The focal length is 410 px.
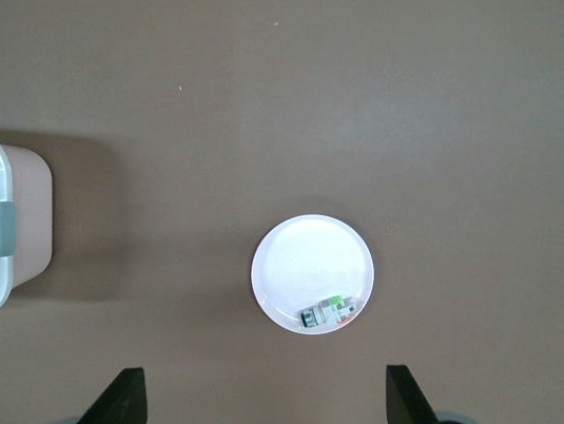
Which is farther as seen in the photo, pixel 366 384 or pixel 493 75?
pixel 366 384

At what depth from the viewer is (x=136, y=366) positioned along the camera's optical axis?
0.649 m

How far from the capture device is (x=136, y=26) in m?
0.606

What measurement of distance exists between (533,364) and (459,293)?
6.76 inches

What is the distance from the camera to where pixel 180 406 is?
65.3cm

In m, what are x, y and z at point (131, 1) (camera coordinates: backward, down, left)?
(-0.603, -0.305, 0.218)

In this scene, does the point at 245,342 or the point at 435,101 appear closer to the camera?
the point at 435,101

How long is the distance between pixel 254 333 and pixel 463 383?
13.56 inches

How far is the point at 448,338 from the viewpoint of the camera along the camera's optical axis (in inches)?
24.75

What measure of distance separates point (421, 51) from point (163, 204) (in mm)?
444

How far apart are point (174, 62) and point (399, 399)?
0.589m

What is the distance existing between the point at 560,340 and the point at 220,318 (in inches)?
21.21

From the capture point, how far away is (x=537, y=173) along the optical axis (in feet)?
1.977

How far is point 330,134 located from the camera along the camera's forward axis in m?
0.608

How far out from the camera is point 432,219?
2.015 ft

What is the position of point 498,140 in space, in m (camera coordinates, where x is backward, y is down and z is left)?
(-0.601, -0.106, -0.323)

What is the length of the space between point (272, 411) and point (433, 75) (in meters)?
0.578

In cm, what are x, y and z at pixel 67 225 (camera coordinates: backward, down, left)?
(-63.4, 2.1, 33.0)

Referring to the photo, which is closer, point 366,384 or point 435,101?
point 435,101

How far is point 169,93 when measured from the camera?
61.2cm

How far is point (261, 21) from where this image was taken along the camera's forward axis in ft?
1.963
